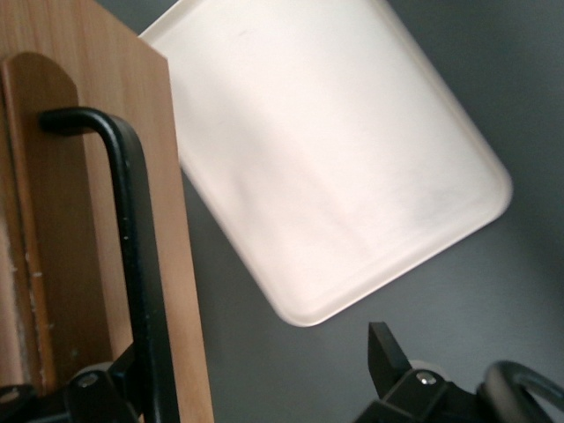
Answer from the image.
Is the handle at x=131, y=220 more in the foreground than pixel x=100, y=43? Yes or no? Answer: yes
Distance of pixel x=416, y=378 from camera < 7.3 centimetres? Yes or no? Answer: no
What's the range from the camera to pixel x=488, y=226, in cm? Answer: 35 centimetres
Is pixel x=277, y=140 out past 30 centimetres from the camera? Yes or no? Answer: yes
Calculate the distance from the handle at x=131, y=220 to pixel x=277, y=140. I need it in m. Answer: 0.29 metres
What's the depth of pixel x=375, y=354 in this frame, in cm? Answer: 12 centimetres
